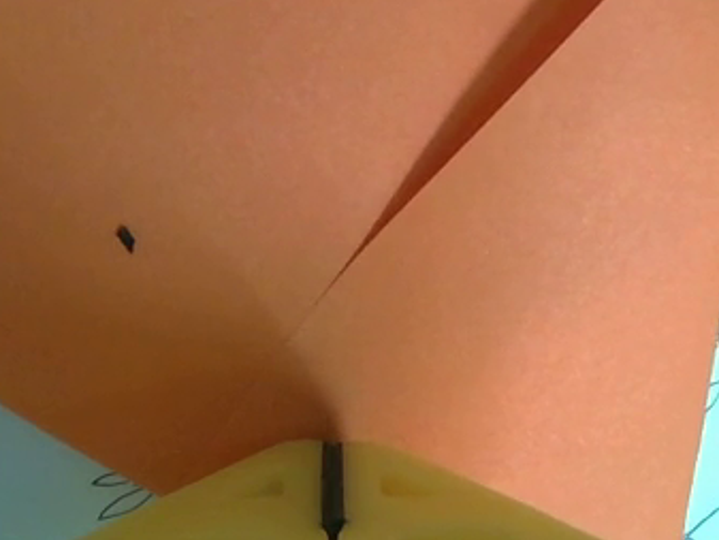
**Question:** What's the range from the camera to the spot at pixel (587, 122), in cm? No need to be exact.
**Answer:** Roughly 9 cm.

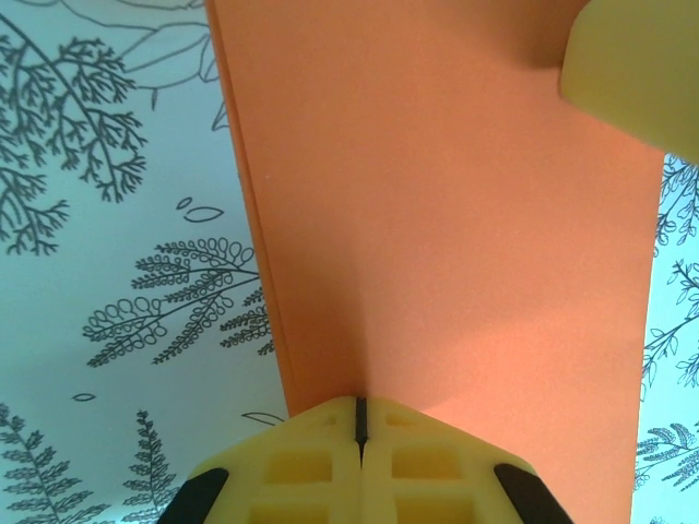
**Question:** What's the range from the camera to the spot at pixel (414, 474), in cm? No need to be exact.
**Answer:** Roughly 7 cm.

